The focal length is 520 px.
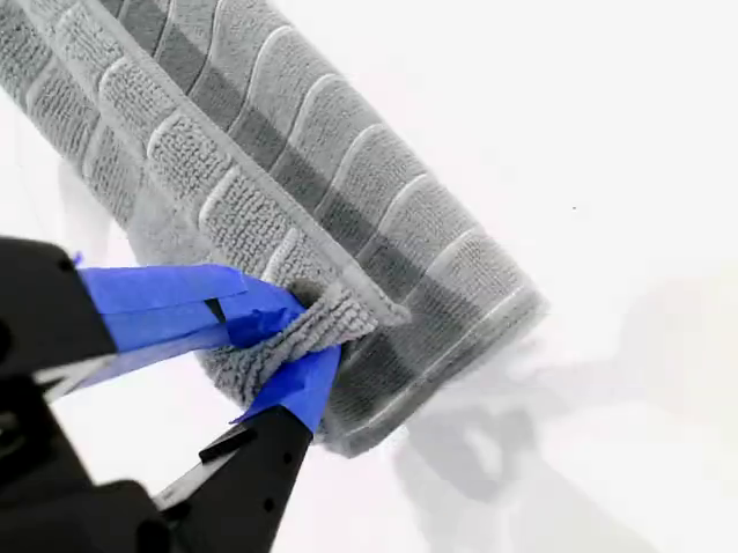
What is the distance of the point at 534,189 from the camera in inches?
6.55

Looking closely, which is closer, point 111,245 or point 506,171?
point 506,171

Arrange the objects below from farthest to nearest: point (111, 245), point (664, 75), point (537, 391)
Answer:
1. point (111, 245)
2. point (537, 391)
3. point (664, 75)

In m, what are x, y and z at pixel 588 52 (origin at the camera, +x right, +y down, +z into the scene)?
(0.063, -0.064, 0.150)

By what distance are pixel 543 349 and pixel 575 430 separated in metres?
0.031

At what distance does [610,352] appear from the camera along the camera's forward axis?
169 mm

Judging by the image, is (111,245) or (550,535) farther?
(111,245)

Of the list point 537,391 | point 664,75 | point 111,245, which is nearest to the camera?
point 664,75

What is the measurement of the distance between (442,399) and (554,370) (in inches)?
1.78

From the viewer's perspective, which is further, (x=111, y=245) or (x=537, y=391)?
(x=111, y=245)

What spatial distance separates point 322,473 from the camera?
243mm

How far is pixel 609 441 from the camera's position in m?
0.177

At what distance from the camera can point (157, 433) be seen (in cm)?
28.7

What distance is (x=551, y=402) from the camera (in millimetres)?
183

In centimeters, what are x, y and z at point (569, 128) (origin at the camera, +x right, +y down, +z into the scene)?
(6.0, -4.4, 15.7)

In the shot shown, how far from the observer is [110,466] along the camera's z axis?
1.044 feet

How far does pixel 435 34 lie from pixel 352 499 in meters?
0.194

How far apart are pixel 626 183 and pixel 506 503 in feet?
0.414

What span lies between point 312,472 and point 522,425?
106 mm

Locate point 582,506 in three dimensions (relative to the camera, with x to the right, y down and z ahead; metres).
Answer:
(0.076, 0.082, 0.187)

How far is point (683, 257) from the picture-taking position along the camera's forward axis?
15.2cm

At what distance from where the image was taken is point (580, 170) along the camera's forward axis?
0.521 ft

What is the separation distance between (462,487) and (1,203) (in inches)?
11.32
